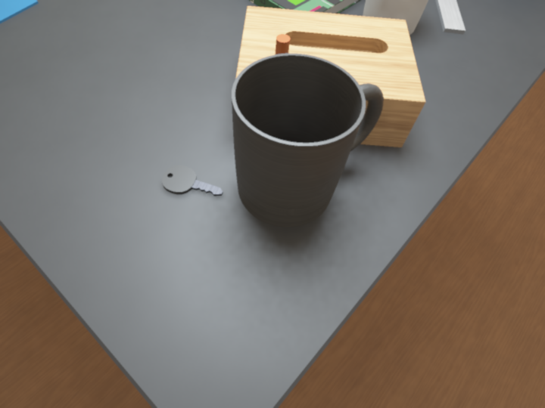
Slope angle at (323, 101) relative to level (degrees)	89
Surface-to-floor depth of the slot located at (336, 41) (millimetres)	12
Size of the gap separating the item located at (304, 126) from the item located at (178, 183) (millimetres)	11
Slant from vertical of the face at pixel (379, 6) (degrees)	2
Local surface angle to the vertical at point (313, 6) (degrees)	90
